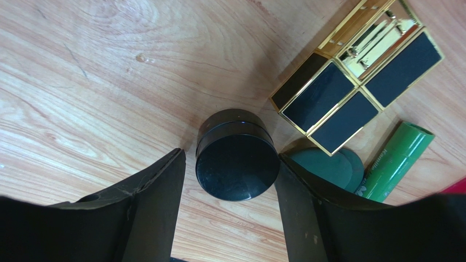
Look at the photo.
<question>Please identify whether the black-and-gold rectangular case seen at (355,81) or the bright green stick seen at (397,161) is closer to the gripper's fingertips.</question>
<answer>black-and-gold rectangular case</answer>
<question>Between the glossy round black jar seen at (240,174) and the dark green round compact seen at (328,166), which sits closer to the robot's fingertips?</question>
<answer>glossy round black jar</answer>
